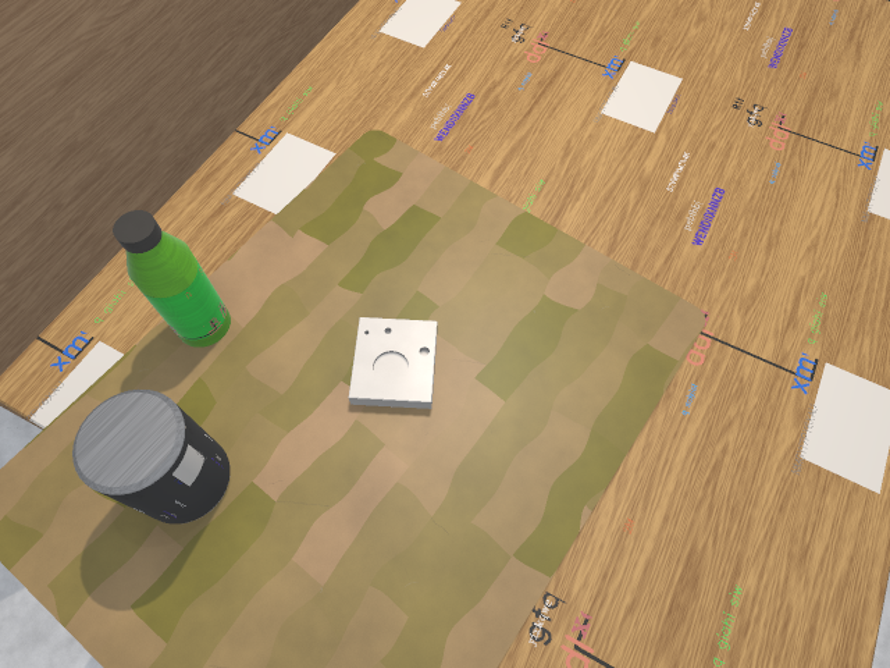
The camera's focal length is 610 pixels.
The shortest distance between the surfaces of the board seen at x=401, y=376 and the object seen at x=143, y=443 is 4.4 in.
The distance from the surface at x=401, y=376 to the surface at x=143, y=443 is 8.3 in.
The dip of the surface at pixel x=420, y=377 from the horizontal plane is 0°.
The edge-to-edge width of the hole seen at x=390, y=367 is 1.3 in.
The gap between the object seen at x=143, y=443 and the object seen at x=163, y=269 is 3.4 in.
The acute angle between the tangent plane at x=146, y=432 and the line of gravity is 90°.
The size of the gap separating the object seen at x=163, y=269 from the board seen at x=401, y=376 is 4.9 in.
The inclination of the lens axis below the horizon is 62°.
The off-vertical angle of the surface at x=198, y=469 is 0°.
